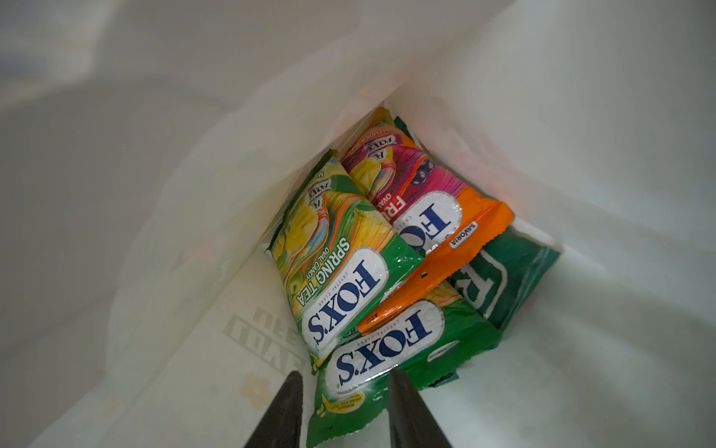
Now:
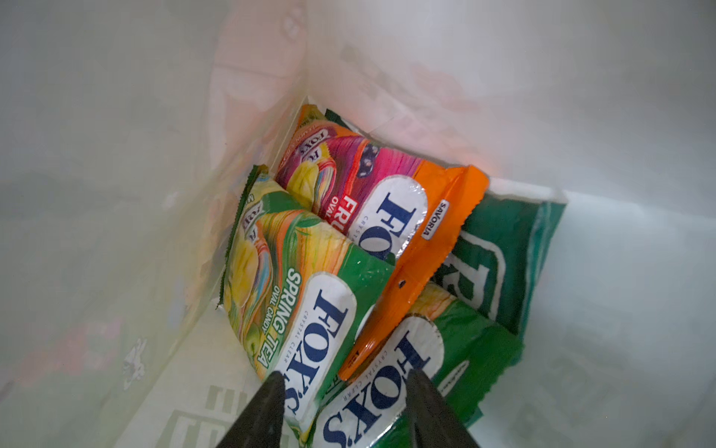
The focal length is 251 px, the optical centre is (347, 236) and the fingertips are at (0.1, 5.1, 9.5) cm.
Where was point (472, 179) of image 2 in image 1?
[501, 213]
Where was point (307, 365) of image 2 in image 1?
[336, 312]
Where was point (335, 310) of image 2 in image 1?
[369, 277]
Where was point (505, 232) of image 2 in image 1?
[513, 259]
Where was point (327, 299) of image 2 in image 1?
[366, 268]
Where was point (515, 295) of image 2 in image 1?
[506, 305]
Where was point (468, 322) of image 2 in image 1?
[467, 315]
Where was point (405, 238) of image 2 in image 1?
[436, 242]
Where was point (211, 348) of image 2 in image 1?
[260, 280]
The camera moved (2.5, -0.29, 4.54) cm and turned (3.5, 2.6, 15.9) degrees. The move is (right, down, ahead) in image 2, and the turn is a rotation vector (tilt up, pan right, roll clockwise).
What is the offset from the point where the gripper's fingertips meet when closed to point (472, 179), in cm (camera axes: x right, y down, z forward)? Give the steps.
In image 1: (501, 213)
Lens distortion: small, but non-square pixels can throw off triangulation
Estimated depth ≈ 13.6 cm
Right of the camera ≈ 6.8 cm
Down from the camera ≈ -2.9 cm
Offset = (right, down, depth) - fingertips = (6.8, -2.9, 13.6) - (0.1, 5.1, 9.5) = (6.7, -8.0, 4.1) cm
Between the fingers? no
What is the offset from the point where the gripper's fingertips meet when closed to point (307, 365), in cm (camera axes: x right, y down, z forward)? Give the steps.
In image 1: (336, 312)
Lens distortion: small
Corrected for the turn = (336, 312) rotated by (-3.5, -2.6, -15.9) degrees = (348, 331)
Shift in x = 348 - 307 = 41 px
Pixels from centre = 348 - 347 = 1 px
Depth = (focal length · move right - pixels from centre · move ahead) / shift = (251 · 2.5 - 1 · 4.54) / 41 = (627.5 - 4.54) / 41 = 622.96 / 41 = 15.2 cm
Right of the camera ≈ -2.4 cm
Down from the camera ≈ 7.3 cm
Offset = (right, down, depth) - fingertips = (-2.4, 7.3, 15.2) - (0.1, 5.1, 9.5) = (-2.5, 2.2, 5.7) cm
Between the fingers? no
